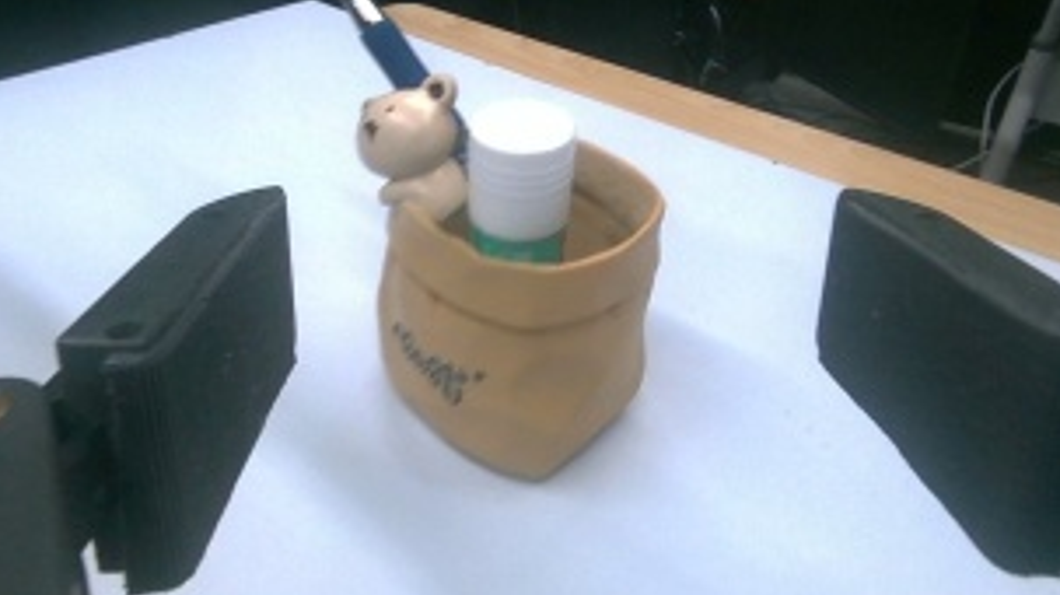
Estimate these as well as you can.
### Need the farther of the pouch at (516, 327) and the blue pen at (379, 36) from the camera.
Farther: the blue pen

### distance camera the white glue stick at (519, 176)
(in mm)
Its depth is about 176 mm.

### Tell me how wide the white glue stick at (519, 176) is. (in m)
0.024 m wide.

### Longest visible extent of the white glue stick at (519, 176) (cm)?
Looks like 4.0 cm.

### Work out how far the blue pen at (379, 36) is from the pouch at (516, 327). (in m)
It's about 0.091 m.

